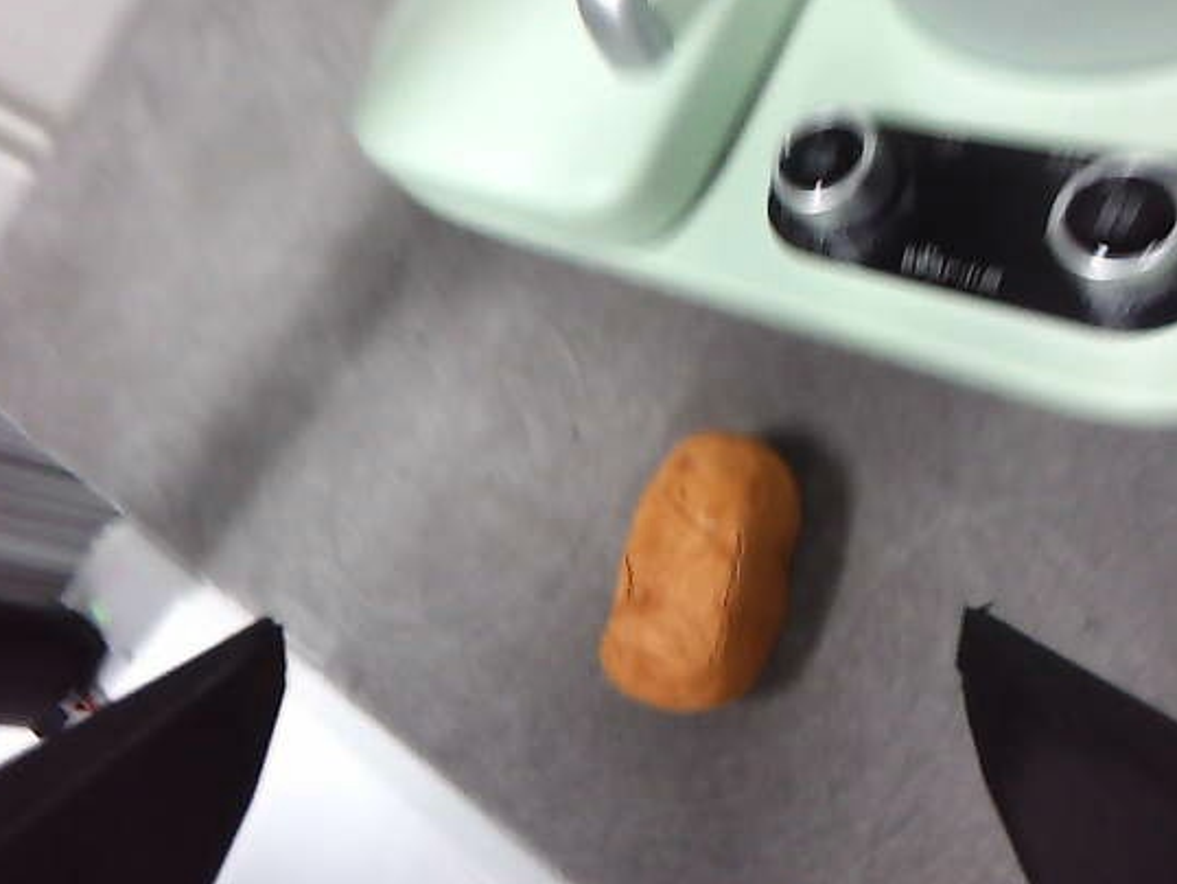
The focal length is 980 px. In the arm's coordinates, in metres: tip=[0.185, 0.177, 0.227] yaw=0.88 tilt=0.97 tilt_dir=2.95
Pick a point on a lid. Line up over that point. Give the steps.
Lid: pixel (528, 119)
Going straight down, the gripper lands at: (1035, 778)
Error right in the picture: about -0.115 m
Error up in the picture: about 0.218 m
Picture right, in the arm's axes = (cos(yaw), sin(yaw)) = (cos(0.88), sin(0.88)) = (0.637, 0.771)
Picture up, in the arm's axes = (-sin(yaw), cos(yaw)) = (-0.771, 0.637)
Move = error right * picture right + error up * picture up = -0.115 * (0.637, 0.771) + 0.218 * (-0.771, 0.637) = (-0.241, 0.050) m
New position = tip + move = (0.185, 0.177) + (-0.241, 0.050) = (-0.056, 0.227) m
Length of the move = sqrt((-0.241)^2 + 0.050^2) = 0.246 m
Lined up already (within 0.02 m)? 0.246 >= 0.02, so no
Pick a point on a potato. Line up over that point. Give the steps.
Potato: pixel (694, 626)
Going straight down, the gripper lands at: (1035, 778)
Error right in the picture: about -0.080 m
Error up in the picture: about 0.042 m
Picture right, in the arm's axes = (cos(yaw), sin(yaw)) = (cos(0.88), sin(0.88)) = (0.637, 0.771)
Picture up, in the arm's axes = (-sin(yaw), cos(yaw)) = (-0.771, 0.637)
Move = error right * picture right + error up * picture up = -0.080 * (0.637, 0.771) + 0.042 * (-0.771, 0.637) = (-0.083, -0.035) m
New position = tip + move = (0.185, 0.177) + (-0.083, -0.035) = (0.102, 0.142) m
Length of the move = sqrt((-0.083)^2 + (-0.035)^2) = 0.090 m
Lined up already (within 0.02 m)? 0.090 >= 0.02, so no
